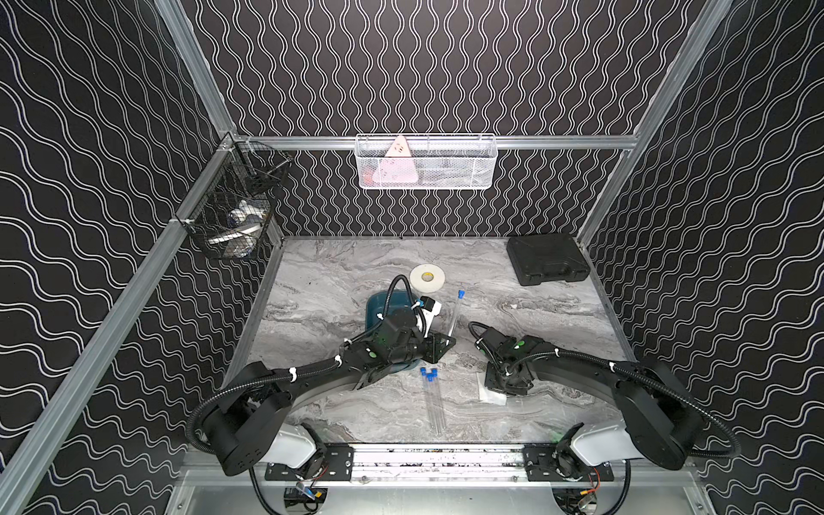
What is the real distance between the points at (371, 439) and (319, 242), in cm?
72.8
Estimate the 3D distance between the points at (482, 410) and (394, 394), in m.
0.238
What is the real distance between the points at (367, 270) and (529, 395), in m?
0.650
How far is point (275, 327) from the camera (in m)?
0.994
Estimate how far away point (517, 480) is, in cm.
74.2
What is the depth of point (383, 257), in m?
1.176
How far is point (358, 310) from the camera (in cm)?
103.3
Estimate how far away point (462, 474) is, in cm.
74.9
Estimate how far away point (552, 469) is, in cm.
74.8
